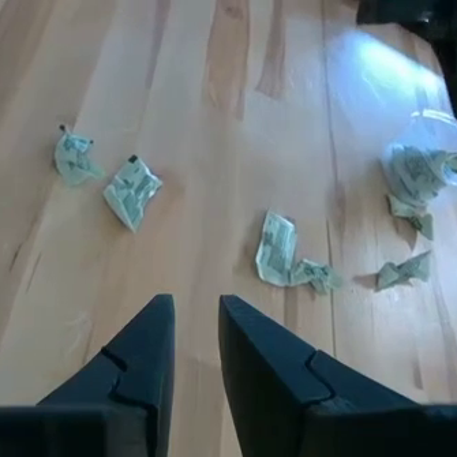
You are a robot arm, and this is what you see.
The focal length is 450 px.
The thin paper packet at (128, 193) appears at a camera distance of 30.0 cm.
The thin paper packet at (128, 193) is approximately 2.8 cm in width.
